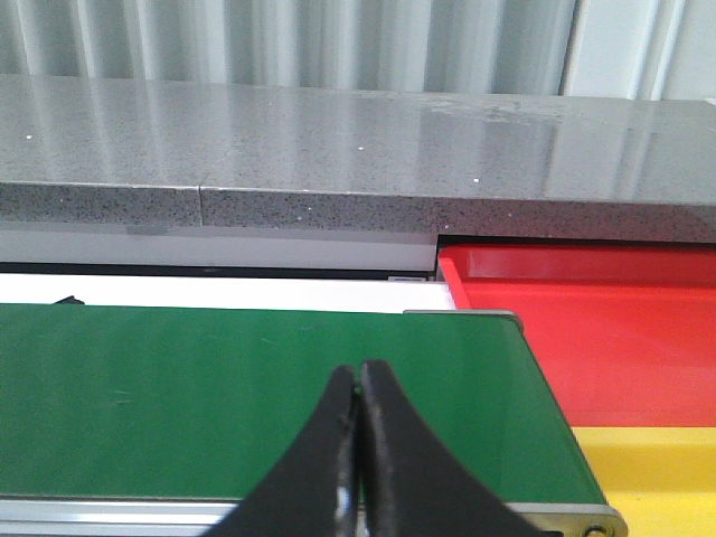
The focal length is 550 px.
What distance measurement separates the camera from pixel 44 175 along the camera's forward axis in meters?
0.516

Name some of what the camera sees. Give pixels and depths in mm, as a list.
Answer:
- yellow tray (660, 470): 316 mm
- red tray (581, 323): 480 mm

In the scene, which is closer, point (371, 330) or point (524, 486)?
point (524, 486)

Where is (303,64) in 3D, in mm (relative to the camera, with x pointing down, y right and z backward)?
(-327, -87, -947)

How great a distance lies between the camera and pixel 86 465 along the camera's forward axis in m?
0.239

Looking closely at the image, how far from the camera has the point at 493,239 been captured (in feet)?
1.752

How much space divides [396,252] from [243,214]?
152mm

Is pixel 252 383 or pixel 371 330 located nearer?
pixel 252 383

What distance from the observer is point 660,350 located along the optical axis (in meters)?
0.447

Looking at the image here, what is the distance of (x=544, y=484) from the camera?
0.237 metres

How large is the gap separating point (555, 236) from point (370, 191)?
6.96 inches

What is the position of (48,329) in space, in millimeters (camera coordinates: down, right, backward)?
(44, -181, -328)

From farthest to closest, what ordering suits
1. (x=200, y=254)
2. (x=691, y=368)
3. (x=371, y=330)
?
(x=200, y=254) → (x=691, y=368) → (x=371, y=330)

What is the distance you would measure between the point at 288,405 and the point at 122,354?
0.341ft

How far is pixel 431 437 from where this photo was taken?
8.3cm

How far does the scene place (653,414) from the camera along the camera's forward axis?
0.378 m

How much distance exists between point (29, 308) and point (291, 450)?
0.330 meters

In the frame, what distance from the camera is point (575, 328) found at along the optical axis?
0.474 m
